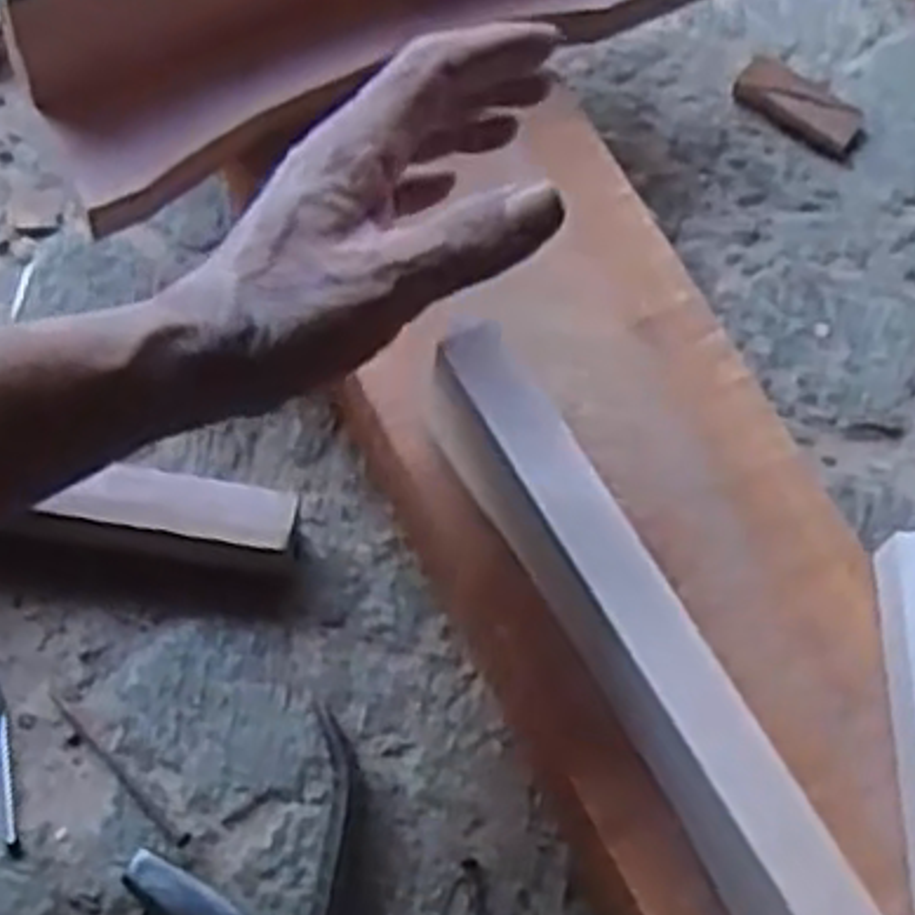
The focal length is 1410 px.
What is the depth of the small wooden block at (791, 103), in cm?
71.6
